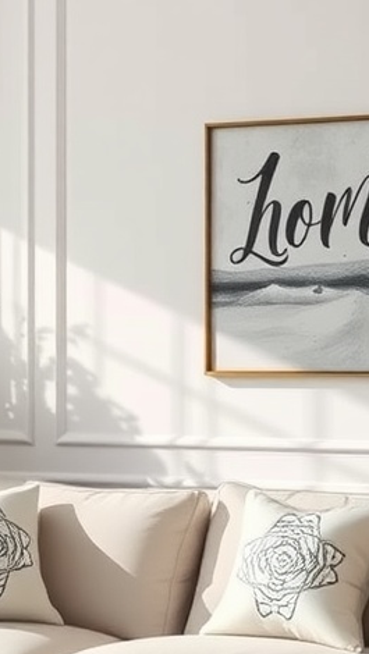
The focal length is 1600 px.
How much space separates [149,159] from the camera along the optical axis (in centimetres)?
496

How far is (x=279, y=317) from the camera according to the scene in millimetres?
4747

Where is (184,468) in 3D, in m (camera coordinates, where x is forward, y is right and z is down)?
(4.87, 0.00, 0.43)

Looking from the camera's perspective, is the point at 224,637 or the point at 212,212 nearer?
the point at 224,637

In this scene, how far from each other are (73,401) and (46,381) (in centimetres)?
11

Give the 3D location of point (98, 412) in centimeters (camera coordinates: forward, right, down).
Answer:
(499, -27, 27)

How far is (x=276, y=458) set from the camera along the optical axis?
476 centimetres

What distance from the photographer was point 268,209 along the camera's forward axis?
15.7 ft

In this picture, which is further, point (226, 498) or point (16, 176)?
point (16, 176)

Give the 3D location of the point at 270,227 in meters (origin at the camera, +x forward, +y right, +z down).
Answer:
(4.76, 0.25, -0.29)

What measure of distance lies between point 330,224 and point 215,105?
1.74 ft

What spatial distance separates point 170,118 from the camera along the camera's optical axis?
16.2ft

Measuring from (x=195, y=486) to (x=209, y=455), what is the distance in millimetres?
102

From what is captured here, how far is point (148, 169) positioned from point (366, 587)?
5.43 feet

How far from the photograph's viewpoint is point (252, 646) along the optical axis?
375cm

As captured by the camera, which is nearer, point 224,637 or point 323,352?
point 224,637

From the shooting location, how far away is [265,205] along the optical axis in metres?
4.78

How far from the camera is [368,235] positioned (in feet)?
15.2

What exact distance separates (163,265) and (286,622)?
1.45 m

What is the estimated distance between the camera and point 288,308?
4.73m

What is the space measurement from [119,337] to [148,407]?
0.24 m
